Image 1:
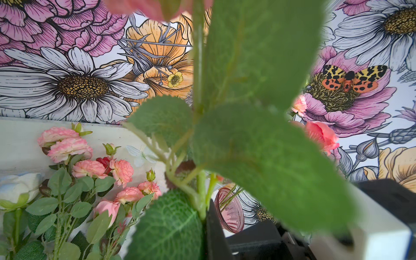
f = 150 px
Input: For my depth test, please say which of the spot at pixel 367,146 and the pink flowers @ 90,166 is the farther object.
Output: the spot at pixel 367,146
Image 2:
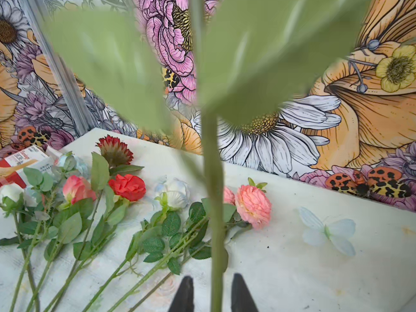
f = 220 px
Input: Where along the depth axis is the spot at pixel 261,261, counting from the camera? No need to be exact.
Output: approximately 0.37 meters
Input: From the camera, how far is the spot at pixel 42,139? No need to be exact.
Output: approximately 0.68 meters
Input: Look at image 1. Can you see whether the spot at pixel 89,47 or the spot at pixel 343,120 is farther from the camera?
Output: the spot at pixel 343,120
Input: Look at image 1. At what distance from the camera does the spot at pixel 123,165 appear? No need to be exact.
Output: approximately 0.39 meters
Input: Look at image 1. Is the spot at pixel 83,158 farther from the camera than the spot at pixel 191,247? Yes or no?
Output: yes
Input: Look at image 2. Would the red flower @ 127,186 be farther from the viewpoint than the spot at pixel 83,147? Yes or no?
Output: no
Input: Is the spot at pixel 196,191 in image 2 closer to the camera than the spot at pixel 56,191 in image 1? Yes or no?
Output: no
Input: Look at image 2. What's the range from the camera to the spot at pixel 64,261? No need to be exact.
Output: approximately 0.39 meters
